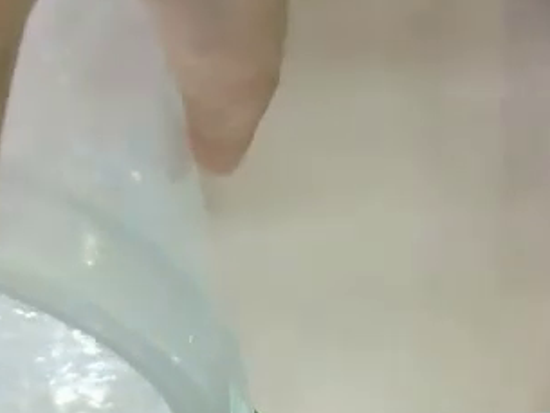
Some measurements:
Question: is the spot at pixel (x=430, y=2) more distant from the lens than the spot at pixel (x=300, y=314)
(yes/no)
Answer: No

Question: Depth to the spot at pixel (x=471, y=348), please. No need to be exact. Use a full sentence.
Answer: Seen from the camera, the spot at pixel (x=471, y=348) lies at a depth of 41 centimeters.

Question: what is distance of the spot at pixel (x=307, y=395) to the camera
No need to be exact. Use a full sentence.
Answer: The spot at pixel (x=307, y=395) lies at roughly 44 centimeters from the camera.

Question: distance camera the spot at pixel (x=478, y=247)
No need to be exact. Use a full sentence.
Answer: The camera is separated from the spot at pixel (x=478, y=247) by 35 centimeters.

